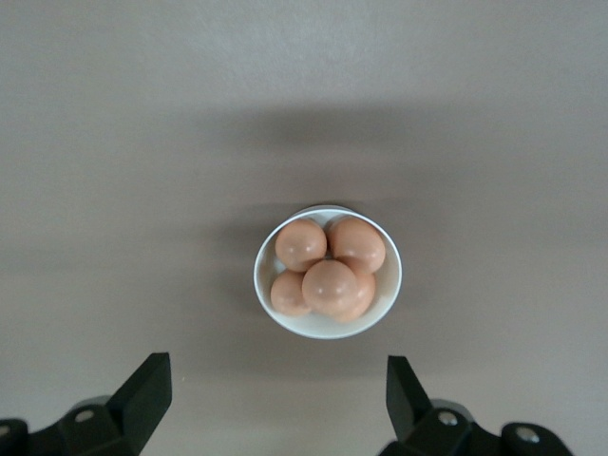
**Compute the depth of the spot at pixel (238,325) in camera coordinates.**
about 14.7 in

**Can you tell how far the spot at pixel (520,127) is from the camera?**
about 11.8 in

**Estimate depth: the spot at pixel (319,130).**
about 11.8 in

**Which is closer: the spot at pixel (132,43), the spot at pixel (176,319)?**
the spot at pixel (132,43)

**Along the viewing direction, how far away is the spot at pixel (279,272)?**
about 12.4 in

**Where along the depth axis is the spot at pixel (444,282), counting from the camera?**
about 14.1 in

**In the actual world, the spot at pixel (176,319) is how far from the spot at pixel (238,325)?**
about 2.5 in

